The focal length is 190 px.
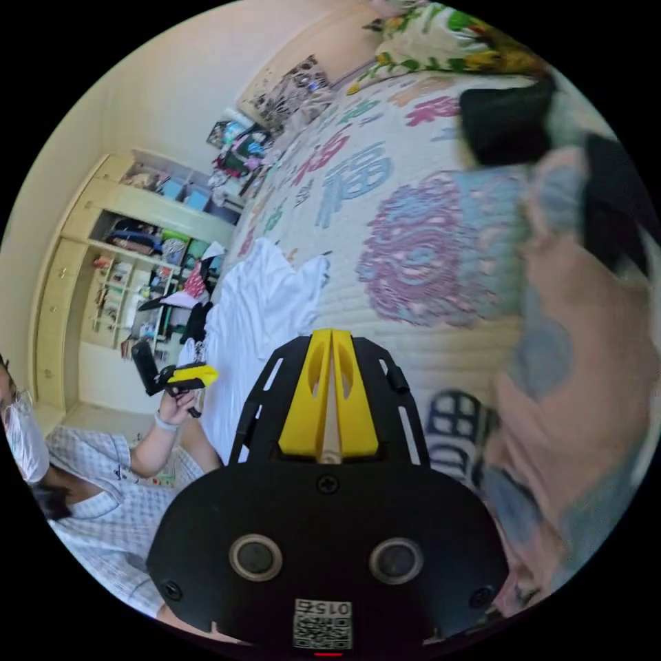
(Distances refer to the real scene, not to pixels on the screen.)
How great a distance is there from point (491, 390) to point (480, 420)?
19 mm

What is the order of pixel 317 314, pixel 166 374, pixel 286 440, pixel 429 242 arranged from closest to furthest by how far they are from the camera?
pixel 286 440
pixel 429 242
pixel 317 314
pixel 166 374

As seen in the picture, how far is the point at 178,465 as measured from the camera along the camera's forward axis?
17.14 inches

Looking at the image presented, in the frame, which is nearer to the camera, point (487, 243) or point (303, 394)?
point (303, 394)

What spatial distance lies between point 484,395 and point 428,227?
13.5 centimetres

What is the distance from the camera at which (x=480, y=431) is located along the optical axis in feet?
0.29

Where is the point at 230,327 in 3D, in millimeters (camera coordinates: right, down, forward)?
(-255, -20, 464)

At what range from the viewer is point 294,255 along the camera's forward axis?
0.936 ft

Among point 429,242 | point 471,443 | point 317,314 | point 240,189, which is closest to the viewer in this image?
point 471,443

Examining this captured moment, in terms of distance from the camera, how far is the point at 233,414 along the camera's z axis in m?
0.34

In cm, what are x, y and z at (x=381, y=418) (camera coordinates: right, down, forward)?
(2.0, 3.1, 6.8)

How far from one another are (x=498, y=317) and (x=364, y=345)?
0.09 metres

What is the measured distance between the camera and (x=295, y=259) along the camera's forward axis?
0.913 ft

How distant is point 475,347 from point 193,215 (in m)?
2.90

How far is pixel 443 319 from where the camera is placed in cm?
12.0

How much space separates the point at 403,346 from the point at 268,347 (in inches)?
8.04

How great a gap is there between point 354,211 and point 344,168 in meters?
0.13

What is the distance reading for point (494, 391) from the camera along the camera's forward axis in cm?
8.9

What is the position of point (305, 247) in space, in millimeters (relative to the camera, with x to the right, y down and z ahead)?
(-34, -128, 266)

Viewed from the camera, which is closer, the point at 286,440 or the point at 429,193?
the point at 286,440

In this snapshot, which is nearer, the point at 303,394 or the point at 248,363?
the point at 303,394

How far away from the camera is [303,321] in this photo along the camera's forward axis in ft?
0.75

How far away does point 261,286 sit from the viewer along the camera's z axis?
0.35 m
